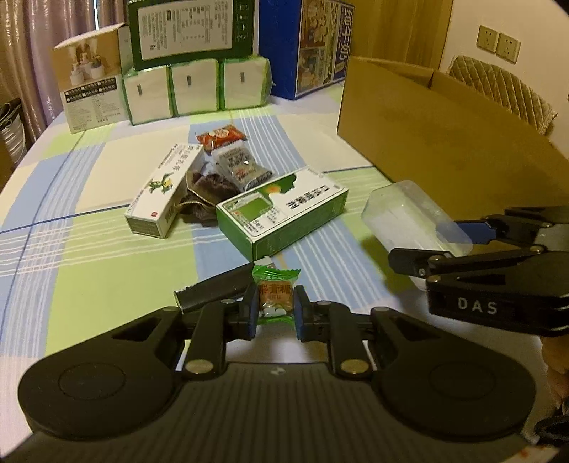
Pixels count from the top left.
Where along the depth axis is the surface at (103,259), counting from the camera? In mm, please. A rough figure will do.
208 mm
When you look at this picture and think about how far things are from the camera, which would you say is nearer, the surface at (79,258) or the surface at (347,143)?
the surface at (79,258)
Tell me the distance from the camera to the surface at (348,90). In mm, please. A rough figure will do.
329 mm
Estimate how far from the lens the surface at (153,182) is. In mm, please. A rough figure will do.
247 mm
I need to know if the surface at (228,125) is closer than 240 mm to the camera. Return a boolean.
false
distance camera the surface at (225,62)
In mm, please. A rough figure will do.
370 mm
